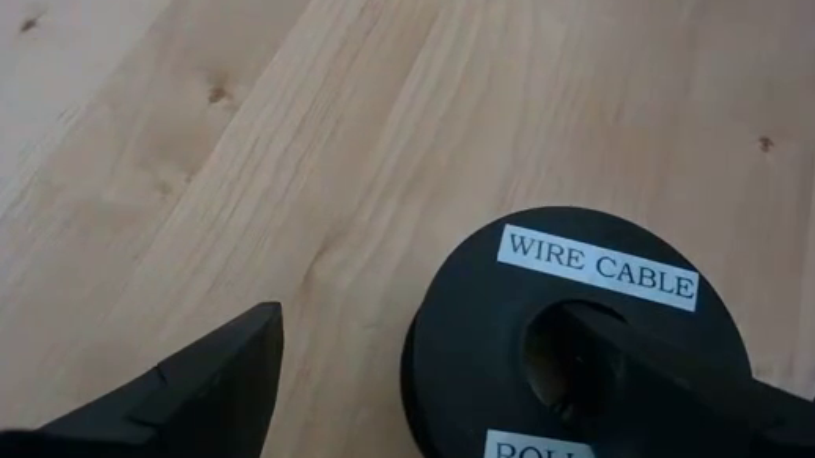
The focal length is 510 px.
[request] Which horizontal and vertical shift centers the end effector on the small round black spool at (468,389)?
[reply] Right by 0.008 m, down by 0.005 m
